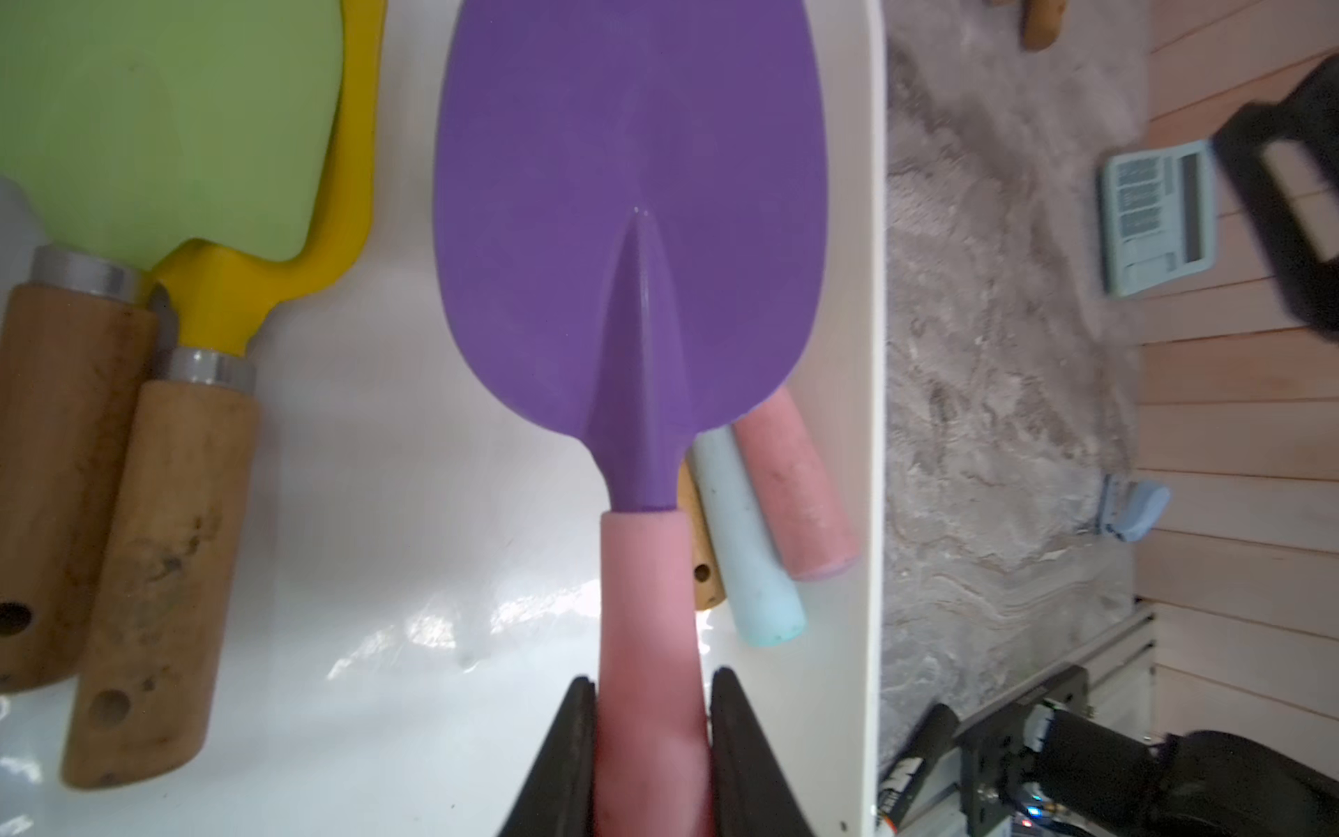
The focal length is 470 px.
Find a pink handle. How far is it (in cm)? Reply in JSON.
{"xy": [653, 757], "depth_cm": 7.4}
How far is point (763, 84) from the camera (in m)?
0.082
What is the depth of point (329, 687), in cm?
13.8
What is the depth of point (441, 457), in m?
0.151
